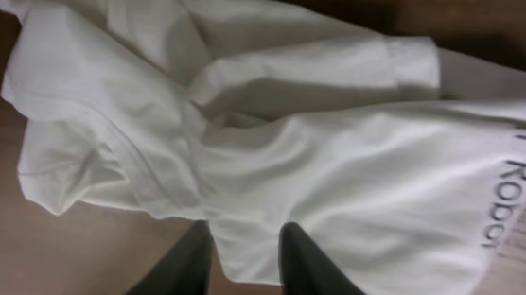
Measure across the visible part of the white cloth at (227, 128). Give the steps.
Physical size ≈ 30.2 cm
Opposite edges: (8, 64), (517, 214)
Size in pixels = √((517 − 8)² + (214 − 64)²) = 531 px
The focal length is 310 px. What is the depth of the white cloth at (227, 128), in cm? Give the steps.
Distance = focal length × physical size / size in pixels = 310 × 30.2 / 531 = 17.6 cm
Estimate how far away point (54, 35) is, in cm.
18.7
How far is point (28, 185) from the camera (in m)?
0.24
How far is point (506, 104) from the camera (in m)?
0.14
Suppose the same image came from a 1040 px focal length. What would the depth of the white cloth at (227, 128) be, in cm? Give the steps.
Distance = focal length × physical size / size in pixels = 1040 × 30.2 / 531 = 59.1 cm
